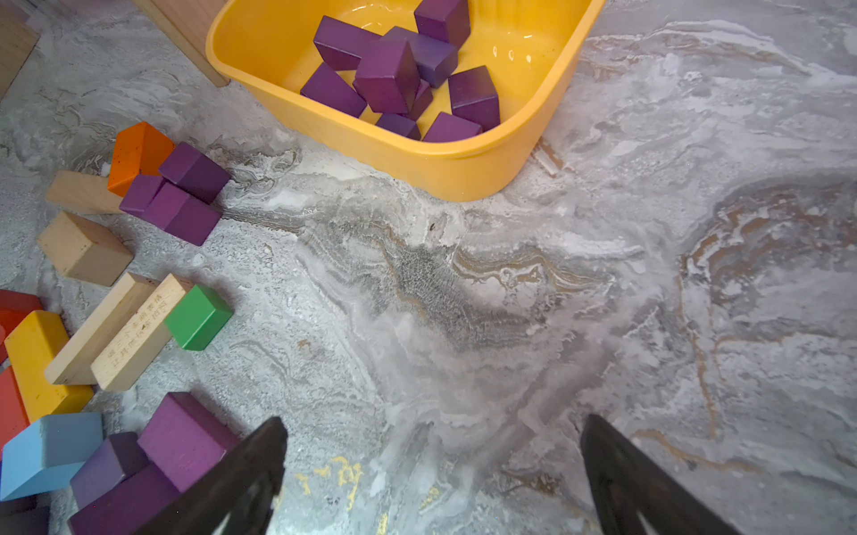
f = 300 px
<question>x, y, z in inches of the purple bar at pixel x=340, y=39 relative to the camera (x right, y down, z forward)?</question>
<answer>(-2.8, -6.6, 9.5)</answer>
